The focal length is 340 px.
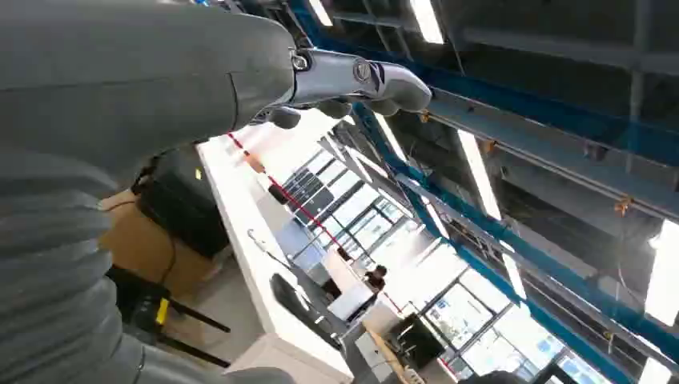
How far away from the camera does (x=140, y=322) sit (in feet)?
1.625
